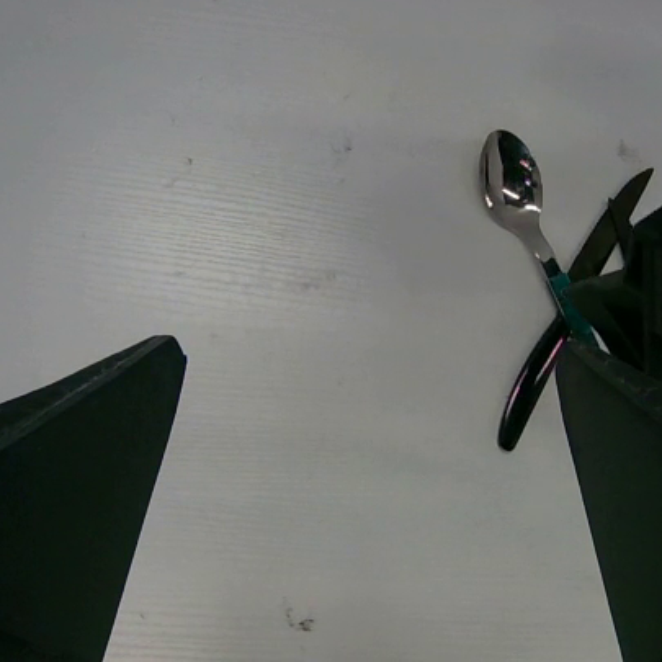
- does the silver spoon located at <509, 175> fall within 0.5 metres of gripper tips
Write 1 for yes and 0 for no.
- 1
